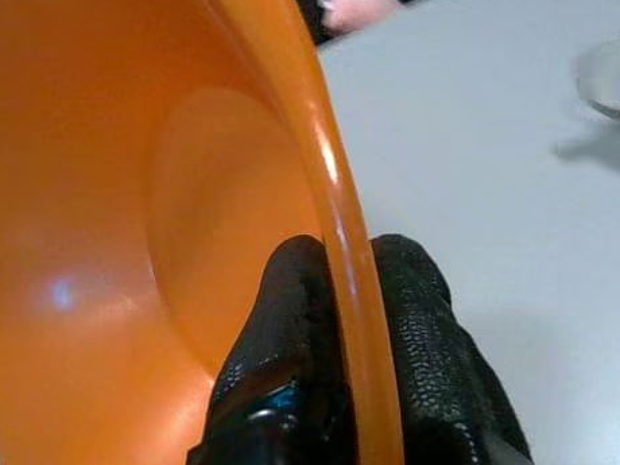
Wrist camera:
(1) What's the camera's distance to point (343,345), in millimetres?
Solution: Estimated at 64 mm.
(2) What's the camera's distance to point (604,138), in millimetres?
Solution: Estimated at 377 mm.
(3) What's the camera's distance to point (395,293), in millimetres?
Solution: Estimated at 71 mm.
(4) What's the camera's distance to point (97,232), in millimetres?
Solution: Estimated at 174 mm.
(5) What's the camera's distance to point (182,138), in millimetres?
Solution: Estimated at 147 mm.
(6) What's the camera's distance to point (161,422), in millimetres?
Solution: Estimated at 174 mm.
